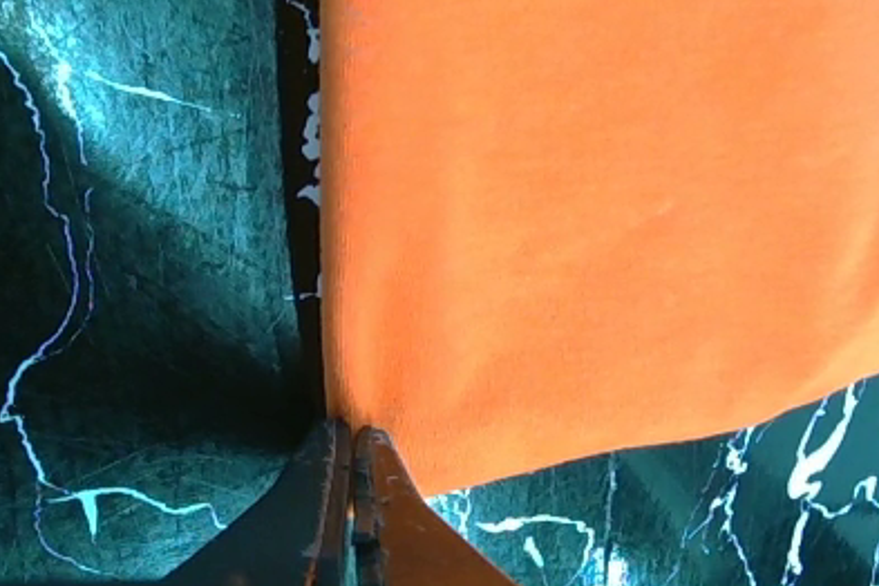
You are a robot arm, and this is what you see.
> gap between jaw tips and the orange cloth at pixel (703, 81) (centimeters)? Format: JSON
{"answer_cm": 9}
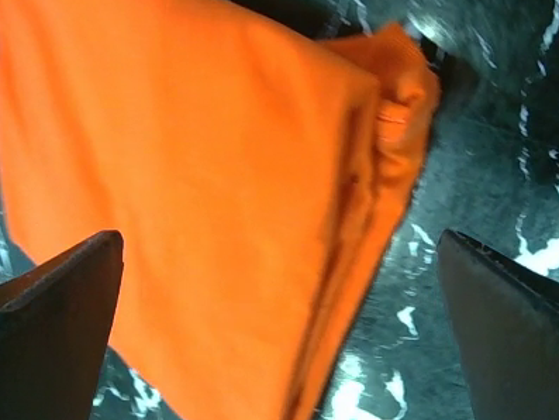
> gap between jaw tips and the orange cloth at pixel (248, 151) (centimeters)? Format: JSON
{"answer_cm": 5}
